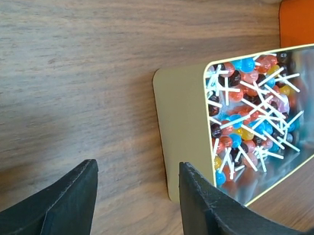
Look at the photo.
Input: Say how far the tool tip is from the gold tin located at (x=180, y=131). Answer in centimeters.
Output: Distance is 7.4 cm.
